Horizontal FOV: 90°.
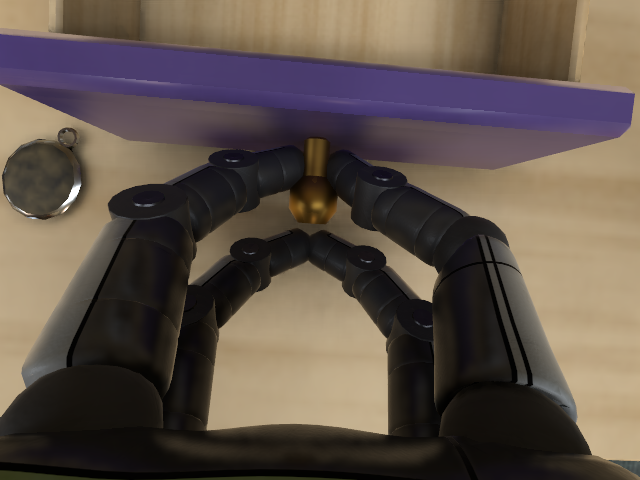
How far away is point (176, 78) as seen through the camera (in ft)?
0.272

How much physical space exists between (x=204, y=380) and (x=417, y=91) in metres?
0.095

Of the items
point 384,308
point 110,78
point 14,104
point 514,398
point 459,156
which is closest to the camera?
point 514,398

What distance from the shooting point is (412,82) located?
8.6cm

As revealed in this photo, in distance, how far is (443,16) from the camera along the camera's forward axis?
0.139 meters

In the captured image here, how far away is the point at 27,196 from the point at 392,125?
0.556ft

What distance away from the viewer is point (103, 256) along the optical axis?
6.0 cm

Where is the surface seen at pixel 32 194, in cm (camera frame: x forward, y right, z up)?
(15.2, -13.5, 2.1)

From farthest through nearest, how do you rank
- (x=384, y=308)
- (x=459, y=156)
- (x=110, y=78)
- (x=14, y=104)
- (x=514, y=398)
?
(x=14, y=104) > (x=459, y=156) > (x=384, y=308) > (x=110, y=78) > (x=514, y=398)

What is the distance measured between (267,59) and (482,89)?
5.7 cm

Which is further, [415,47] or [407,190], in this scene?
[415,47]

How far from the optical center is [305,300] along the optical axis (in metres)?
0.167

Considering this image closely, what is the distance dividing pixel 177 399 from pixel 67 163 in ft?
0.449

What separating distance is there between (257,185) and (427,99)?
0.188ft

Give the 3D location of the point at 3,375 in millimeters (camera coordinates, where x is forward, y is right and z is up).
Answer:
(164, -160, -69)

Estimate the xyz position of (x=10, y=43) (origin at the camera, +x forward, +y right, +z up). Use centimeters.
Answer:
(8.1, -7.7, 4.9)

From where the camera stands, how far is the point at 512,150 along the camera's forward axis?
4.53 inches

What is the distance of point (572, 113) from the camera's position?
88 millimetres

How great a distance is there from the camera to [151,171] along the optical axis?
0.524ft

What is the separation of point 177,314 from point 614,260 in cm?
21.6

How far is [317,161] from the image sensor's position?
115 millimetres

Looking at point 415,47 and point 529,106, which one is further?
point 415,47
